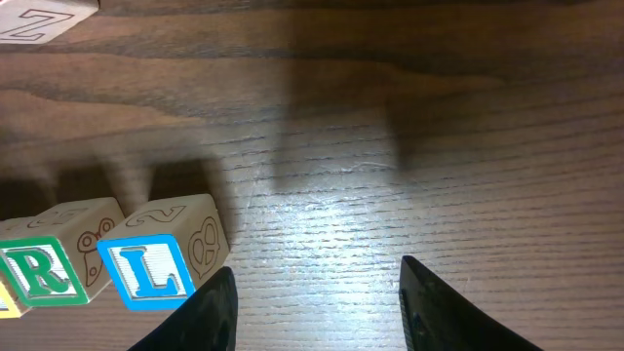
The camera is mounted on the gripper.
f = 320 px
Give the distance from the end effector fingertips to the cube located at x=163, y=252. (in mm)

around 49 millimetres

